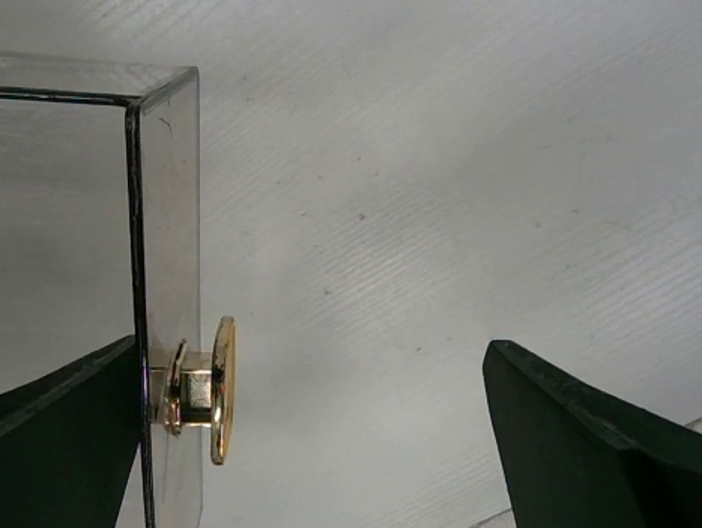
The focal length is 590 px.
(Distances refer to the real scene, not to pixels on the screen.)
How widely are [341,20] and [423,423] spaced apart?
19.4 centimetres

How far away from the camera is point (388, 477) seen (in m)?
0.32

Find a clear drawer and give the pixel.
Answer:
(164, 259)

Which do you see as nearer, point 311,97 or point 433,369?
point 311,97

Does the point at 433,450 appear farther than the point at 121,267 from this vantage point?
Yes

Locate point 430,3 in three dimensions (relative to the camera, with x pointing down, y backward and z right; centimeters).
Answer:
(-9.7, -22.1, 3.0)

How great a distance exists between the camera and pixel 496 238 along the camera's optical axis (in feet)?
0.85

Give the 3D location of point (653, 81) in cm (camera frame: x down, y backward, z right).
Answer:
(-7.2, -23.6, 12.0)

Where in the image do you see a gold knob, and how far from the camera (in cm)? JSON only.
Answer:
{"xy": [209, 391], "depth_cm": 16.0}

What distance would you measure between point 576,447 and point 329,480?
24.2cm

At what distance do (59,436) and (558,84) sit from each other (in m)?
0.21

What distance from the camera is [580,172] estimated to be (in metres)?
0.25

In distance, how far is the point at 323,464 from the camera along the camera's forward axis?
310mm

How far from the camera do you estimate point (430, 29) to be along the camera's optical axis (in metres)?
0.23

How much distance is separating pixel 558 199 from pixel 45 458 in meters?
0.22

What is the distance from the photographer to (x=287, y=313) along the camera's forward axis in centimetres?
27.2

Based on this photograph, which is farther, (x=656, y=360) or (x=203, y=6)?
(x=656, y=360)

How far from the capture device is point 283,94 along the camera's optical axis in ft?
0.76

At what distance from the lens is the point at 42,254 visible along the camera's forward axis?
25.6cm
